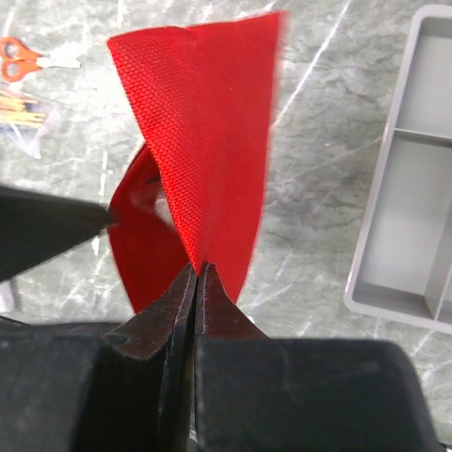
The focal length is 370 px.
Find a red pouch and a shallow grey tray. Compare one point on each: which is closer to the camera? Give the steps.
Red pouch: at (199, 82), depth ≈ 12.7 cm
Shallow grey tray: at (428, 268), depth ≈ 31.8 cm
Compare the depths: 12.7 < 31.8
Answer: red pouch
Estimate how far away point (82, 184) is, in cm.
38.6
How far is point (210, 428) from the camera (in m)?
0.03
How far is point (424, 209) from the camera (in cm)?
31.2
